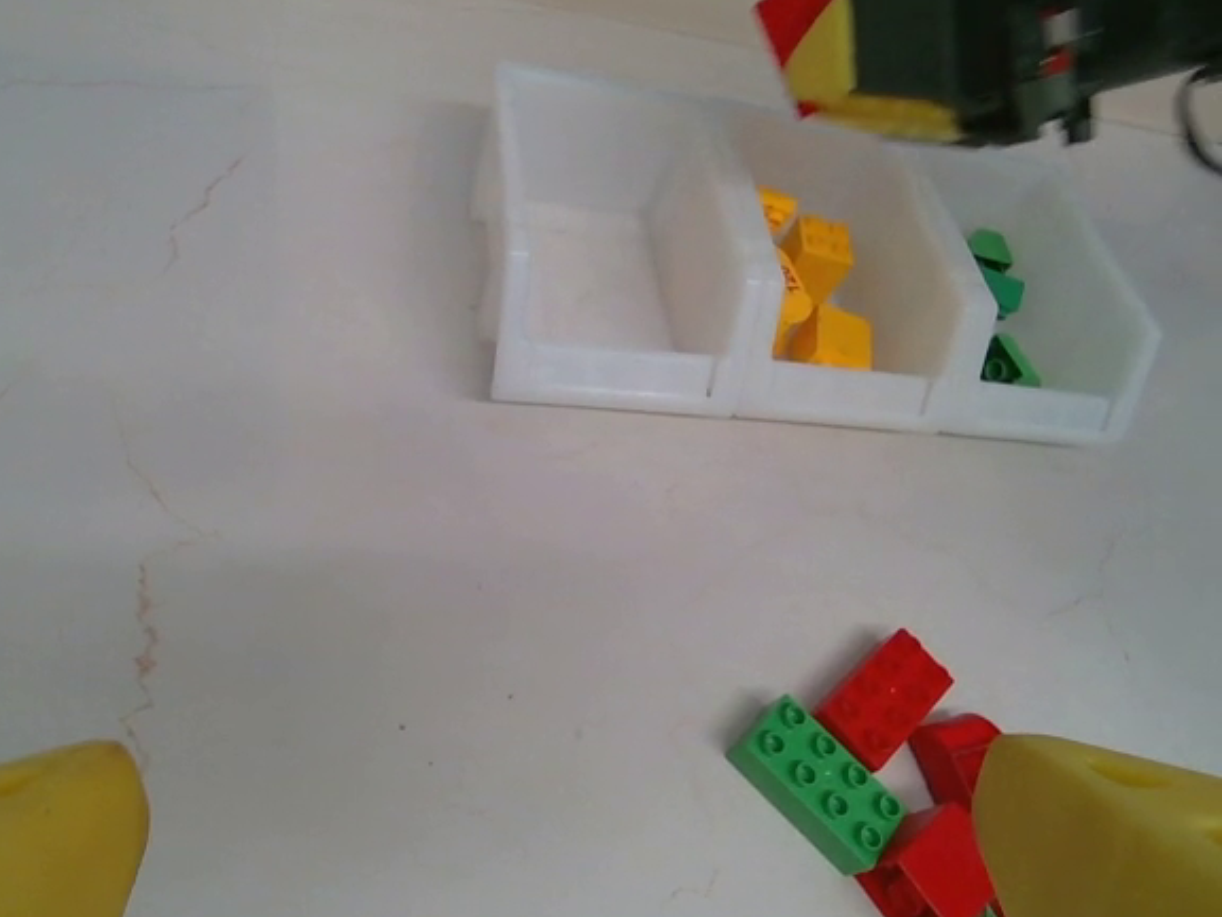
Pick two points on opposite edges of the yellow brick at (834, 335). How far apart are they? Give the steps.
Real span: about 3.8 cm
Endpoints: (798, 331), (870, 340)
Span in pixels = sqrt((870 - 798)^2 + (340 - 331)^2) = 73 px
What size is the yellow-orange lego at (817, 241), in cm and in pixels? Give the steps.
Real span: about 4.3 cm
Endpoints: (805, 217), (839, 283)
Span in pixels = sqrt((839 - 805)^2 + (283 - 217)^2) = 74 px
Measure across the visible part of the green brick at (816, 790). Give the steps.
Real span: about 3.5 cm
Endpoints: (790, 818), (850, 756)
Span in pixels = sqrt((850 - 790)^2 + (818 - 756)^2) = 86 px
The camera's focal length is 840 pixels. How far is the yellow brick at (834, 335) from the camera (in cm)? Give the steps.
Distance = focal length * real span / span in pixels = 840 * 3.8 / 73 = 43.7 cm
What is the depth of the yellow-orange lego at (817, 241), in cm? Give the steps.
Distance = focal length * real span / span in pixels = 840 * 4.3 / 74 = 48.8 cm
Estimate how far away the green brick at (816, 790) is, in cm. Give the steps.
Distance = focal length * real span / span in pixels = 840 * 3.5 / 86 = 34.2 cm
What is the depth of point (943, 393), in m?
0.429
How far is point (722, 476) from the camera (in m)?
0.419
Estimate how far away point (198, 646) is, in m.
0.313
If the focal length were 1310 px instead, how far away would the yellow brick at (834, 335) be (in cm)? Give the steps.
Distance = focal length * real span / span in pixels = 1310 * 3.8 / 73 = 68.2 cm
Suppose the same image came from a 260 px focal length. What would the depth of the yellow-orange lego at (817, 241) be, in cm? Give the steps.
Distance = focal length * real span / span in pixels = 260 * 4.3 / 74 = 15.1 cm
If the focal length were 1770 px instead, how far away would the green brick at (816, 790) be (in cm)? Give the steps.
Distance = focal length * real span / span in pixels = 1770 * 3.5 / 86 = 72.0 cm
